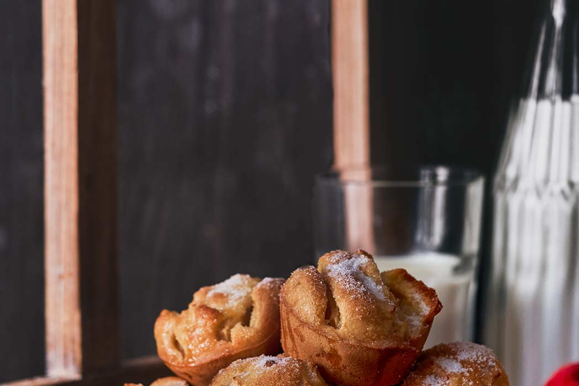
Query: So how far away from us is the glass milk bottle in this picture, in feet?
Result: 3.6 ft.
Query: How far does the camera sit from the glass of milk, in feet?
Result: 3.7 ft.
Query: I need to know: is the point at (442, 130) over 1.8 ft from the camera? Reply YES or NO.
Result: YES.
